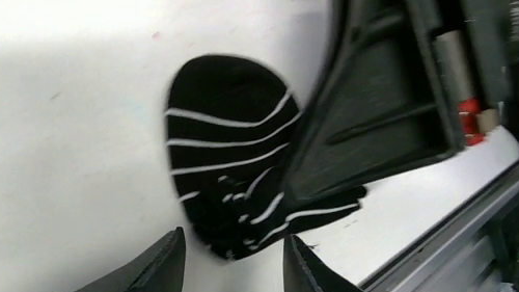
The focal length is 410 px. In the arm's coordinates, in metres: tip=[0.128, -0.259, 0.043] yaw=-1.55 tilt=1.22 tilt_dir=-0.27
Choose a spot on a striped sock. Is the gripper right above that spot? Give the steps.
Striped sock: pixel (231, 113)
Going straight down, the gripper lands at: (186, 249)
Error right in the image ≈ 0.020 m
Error up in the image ≈ 0.069 m
Image right, in the arm's axes = (cos(yaw), sin(yaw)) = (cos(-1.55), sin(-1.55)) = (0.021, -1.000)
Image up, in the arm's axes = (-sin(yaw), cos(yaw)) = (1.000, 0.021)
Move = error right · image right + error up · image up = 0.020 · (0.021, -1.000) + 0.069 · (1.000, 0.021) = (0.069, -0.019) m
Target = tip + move = (0.128, -0.259) + (0.069, -0.019) = (0.197, -0.278) m
Distance to move = √(0.069² + (-0.019)²) = 0.072 m
Lined up (within 0.02 m)? 0.072 ≥ 0.02, so no
